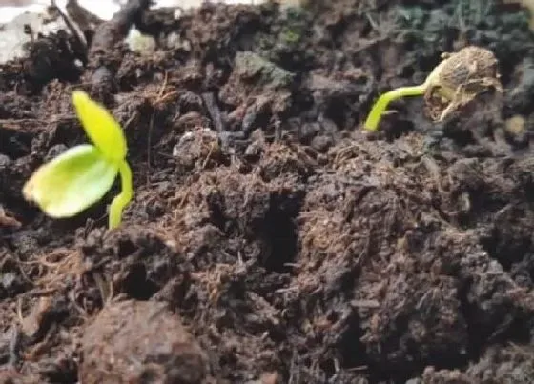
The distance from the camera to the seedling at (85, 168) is 20.1 cm.
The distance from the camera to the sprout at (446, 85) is 23.3 cm.
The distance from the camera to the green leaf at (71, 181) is 19.9 cm.
